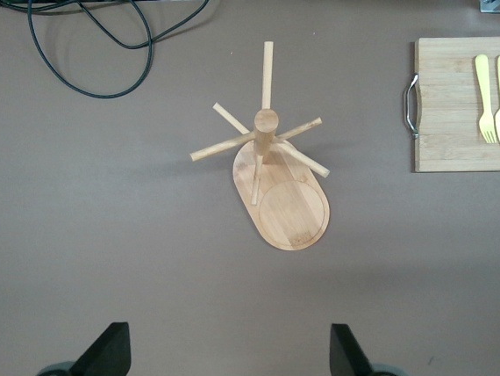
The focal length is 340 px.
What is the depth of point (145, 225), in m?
0.63
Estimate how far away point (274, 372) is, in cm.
64.3
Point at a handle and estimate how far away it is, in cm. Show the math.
Position in the image: (481, 61)
Edge pixels: (481, 54), (486, 109)
Apparent size = sqrt((486 - 481)**2 + (109 - 54)**2) = 55 px
Physical size ~ 9.7 cm
Depth = focal length * physical size / apparent size = 340 * 9.7 / 55 = 60.0 cm
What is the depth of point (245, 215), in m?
0.63
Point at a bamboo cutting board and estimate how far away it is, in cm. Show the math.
Position in the image: (450, 144)
Edge pixels: (471, 38), (471, 170)
Apparent size = 170 - 38 = 132 px
Physical size ~ 23.6 cm
Depth = focal length * physical size / apparent size = 340 * 23.6 / 132 = 60.8 cm
